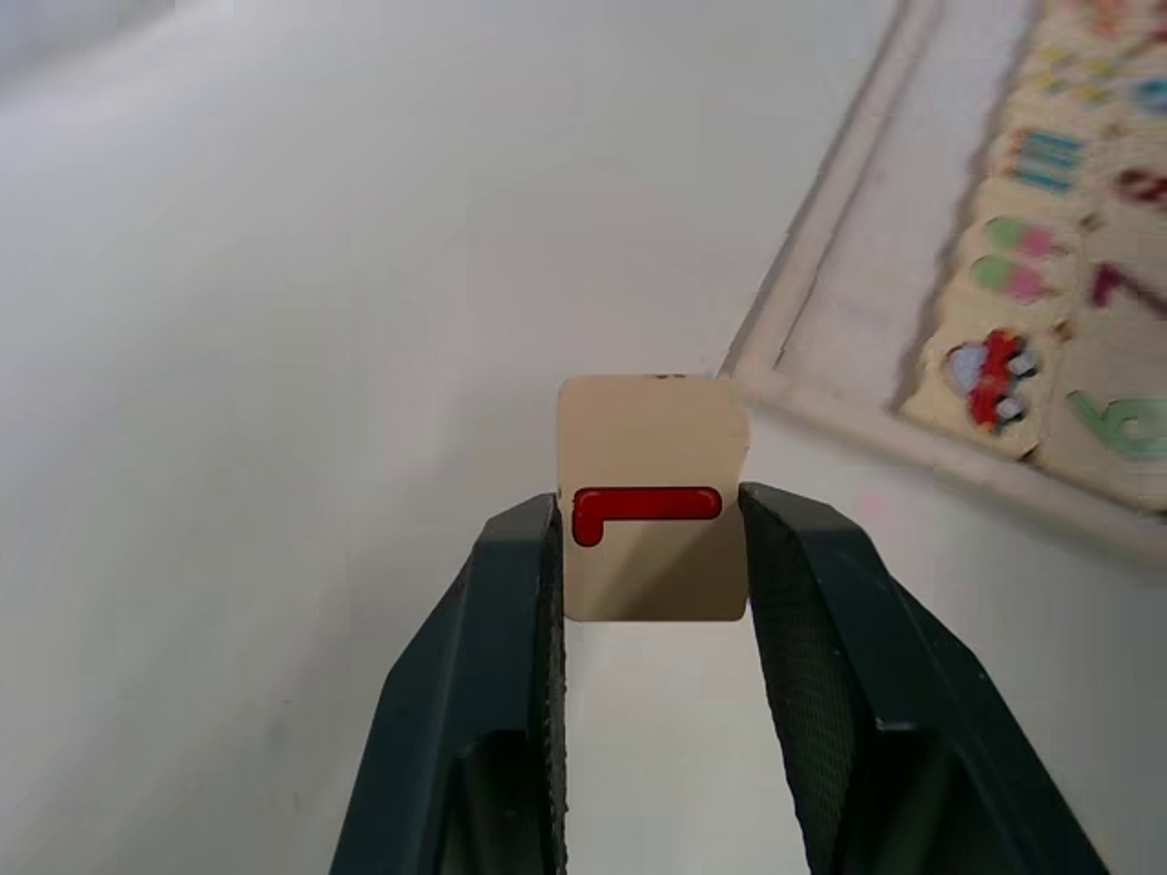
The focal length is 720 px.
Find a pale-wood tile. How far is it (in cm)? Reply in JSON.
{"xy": [651, 498], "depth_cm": 9.9}
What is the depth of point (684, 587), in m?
0.099
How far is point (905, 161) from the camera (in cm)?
19.5
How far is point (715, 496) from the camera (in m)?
0.099
